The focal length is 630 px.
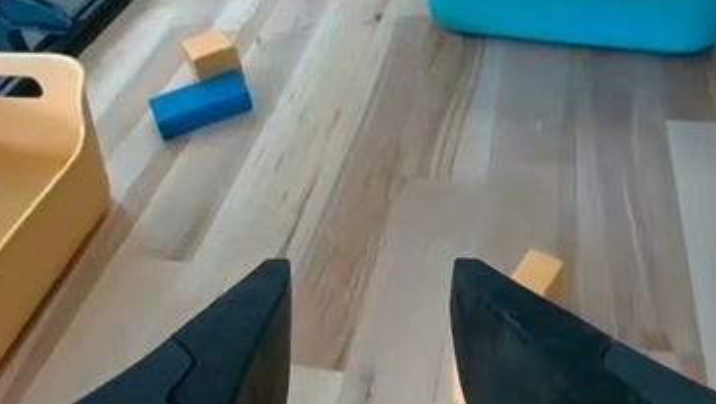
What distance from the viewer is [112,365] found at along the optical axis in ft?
0.890

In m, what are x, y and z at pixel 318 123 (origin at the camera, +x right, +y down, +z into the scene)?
(-0.024, -0.047, 0.378)

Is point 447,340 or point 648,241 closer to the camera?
point 447,340

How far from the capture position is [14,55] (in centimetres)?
32.3

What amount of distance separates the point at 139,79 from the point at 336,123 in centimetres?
16.3

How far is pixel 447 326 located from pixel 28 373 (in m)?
0.184

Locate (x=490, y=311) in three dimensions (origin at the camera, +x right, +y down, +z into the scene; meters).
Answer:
(0.018, 0.015, 0.088)

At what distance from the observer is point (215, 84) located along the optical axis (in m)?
0.397

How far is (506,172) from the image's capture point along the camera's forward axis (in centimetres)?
32.7

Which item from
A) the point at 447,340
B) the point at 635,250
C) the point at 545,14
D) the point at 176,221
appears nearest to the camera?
the point at 447,340

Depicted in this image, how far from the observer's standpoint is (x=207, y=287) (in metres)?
0.297

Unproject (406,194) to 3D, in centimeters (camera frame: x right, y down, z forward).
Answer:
(2.4, -0.4, 32.5)

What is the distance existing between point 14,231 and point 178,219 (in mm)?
87

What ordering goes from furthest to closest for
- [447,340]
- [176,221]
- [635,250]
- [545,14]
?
[545,14] > [176,221] > [635,250] > [447,340]

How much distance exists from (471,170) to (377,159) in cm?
5.1

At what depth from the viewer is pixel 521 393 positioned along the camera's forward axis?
80 mm

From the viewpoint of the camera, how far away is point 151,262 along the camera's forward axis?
0.313 m

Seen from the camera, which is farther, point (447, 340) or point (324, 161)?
point (324, 161)

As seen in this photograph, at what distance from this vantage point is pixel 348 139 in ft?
1.192

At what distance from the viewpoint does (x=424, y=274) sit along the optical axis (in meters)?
0.288

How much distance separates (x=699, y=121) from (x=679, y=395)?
31.4 cm

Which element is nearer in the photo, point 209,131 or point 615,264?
point 615,264
